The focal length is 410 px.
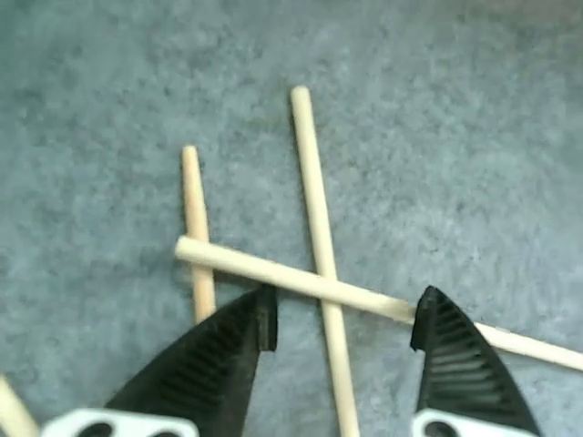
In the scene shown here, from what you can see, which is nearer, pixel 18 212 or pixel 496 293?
pixel 18 212

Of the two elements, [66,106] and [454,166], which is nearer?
[66,106]

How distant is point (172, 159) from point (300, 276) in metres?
0.050

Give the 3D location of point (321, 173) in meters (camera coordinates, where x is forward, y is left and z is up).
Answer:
(0.128, -0.006, 0.014)

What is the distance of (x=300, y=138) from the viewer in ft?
0.415

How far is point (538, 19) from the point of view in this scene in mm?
156

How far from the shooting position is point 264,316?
4.33 inches

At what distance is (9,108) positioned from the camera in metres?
0.107

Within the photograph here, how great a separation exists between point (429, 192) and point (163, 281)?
0.089 m

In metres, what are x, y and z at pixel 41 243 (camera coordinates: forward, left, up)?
(0.107, 0.068, -0.006)

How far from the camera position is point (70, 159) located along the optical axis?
0.110 m

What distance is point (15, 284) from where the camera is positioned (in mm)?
105

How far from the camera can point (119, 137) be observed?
0.373ft

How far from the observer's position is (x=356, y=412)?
128 millimetres

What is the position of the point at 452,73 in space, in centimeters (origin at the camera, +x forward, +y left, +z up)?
(14.4, -5.2, 5.1)

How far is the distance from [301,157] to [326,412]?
79mm

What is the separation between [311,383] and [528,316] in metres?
0.083

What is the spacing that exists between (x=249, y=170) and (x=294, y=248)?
0.027m

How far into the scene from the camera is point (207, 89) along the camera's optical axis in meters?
0.121

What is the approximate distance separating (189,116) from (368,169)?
5.8 centimetres
